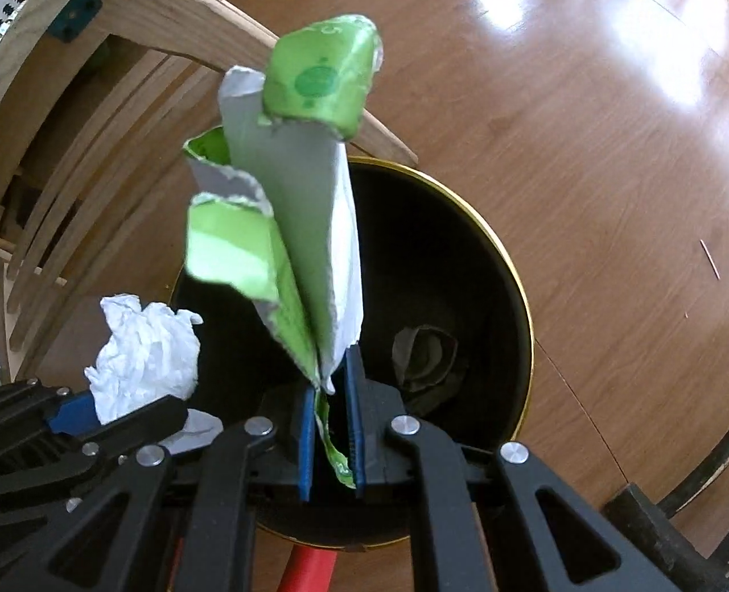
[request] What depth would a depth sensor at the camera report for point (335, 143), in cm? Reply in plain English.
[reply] Measured from the camera, point (335, 143) is 6.0 centimetres away.
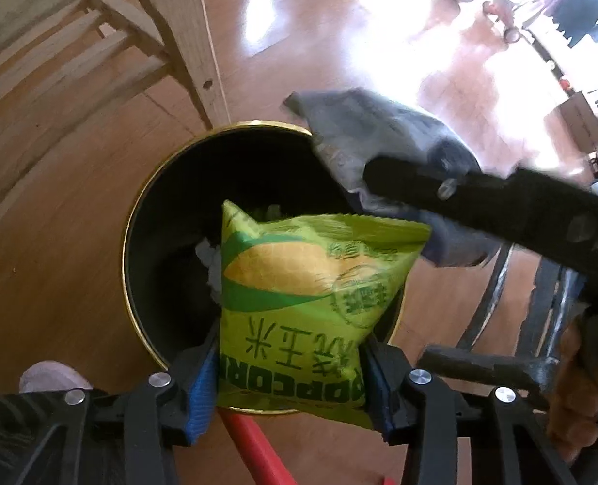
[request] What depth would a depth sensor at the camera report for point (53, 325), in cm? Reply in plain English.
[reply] Measured from the camera, point (53, 325) is 36.2 centimetres away.
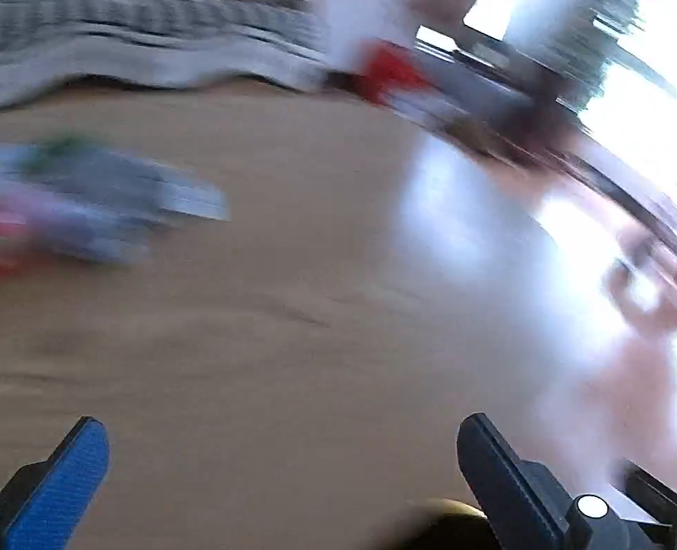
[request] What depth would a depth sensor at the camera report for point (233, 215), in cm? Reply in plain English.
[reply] Measured from the camera, point (233, 215) is 34.0 centimetres away.
